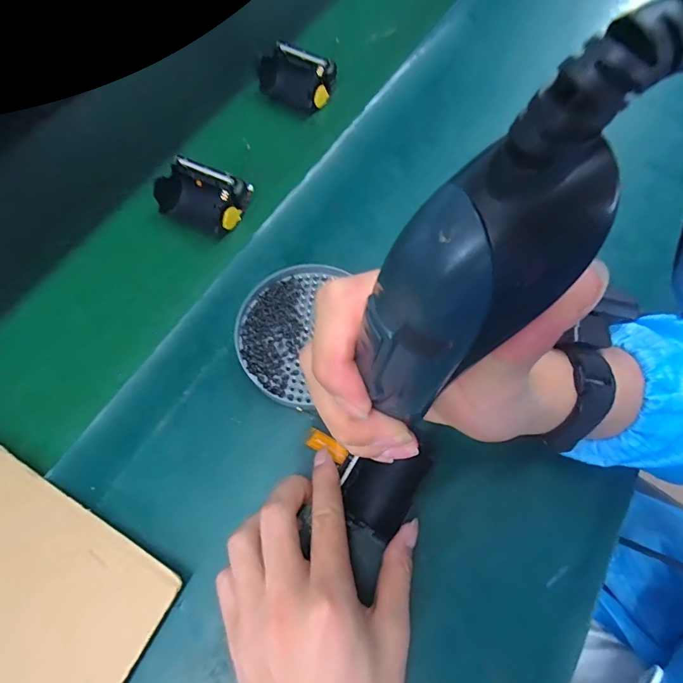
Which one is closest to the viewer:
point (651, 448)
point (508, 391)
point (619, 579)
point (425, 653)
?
point (508, 391)

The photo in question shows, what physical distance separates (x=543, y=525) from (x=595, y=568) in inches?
1.59

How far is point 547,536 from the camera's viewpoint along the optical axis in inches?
11.53

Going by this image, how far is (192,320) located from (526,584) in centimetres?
31.1

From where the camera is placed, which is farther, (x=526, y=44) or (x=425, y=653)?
(x=526, y=44)

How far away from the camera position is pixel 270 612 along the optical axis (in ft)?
0.727

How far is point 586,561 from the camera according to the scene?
0.287 metres

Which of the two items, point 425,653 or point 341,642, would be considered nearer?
point 341,642

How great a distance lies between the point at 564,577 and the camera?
0.285m

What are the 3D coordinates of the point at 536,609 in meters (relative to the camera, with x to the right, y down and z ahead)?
(0.128, 0.176, 0.280)

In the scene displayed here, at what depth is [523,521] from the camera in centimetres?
29.9

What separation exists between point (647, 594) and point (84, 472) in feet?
1.461

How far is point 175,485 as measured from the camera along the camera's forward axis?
0.305 m

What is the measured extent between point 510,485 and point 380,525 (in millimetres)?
98

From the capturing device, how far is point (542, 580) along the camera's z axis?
28.6 cm

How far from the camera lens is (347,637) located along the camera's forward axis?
0.211m

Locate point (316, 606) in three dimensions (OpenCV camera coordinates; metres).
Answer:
(-0.012, 0.131, 0.212)

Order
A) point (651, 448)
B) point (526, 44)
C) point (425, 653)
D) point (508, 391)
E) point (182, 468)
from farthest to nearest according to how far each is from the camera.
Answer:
point (526, 44)
point (182, 468)
point (425, 653)
point (651, 448)
point (508, 391)

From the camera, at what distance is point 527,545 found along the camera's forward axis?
29.4 centimetres

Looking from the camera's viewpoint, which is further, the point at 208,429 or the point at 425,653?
the point at 208,429

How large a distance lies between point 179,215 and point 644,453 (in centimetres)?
40.2

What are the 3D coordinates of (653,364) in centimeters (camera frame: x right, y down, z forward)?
(17.6, 1.3, 24.1)

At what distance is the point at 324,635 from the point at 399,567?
0.221 ft
